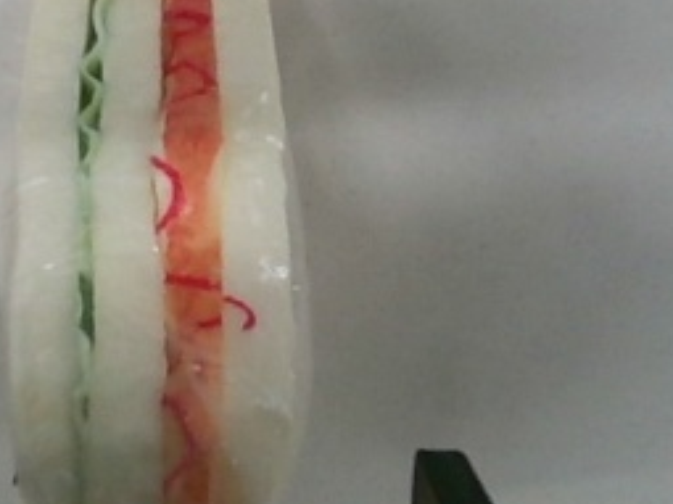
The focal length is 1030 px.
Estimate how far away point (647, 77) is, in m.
0.231
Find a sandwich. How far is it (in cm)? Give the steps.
Pixel: (159, 331)
Opposite edges: (9, 346), (307, 338)
Span in the image = √((307 − 9)² + (346 − 338)²) = 298 px
Physical span ≈ 4.9 cm
Distance = focal length × physical span / span in the image = 1030 × 4.9 / 298 = 16.9 cm
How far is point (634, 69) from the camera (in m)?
0.230
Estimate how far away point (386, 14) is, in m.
0.228
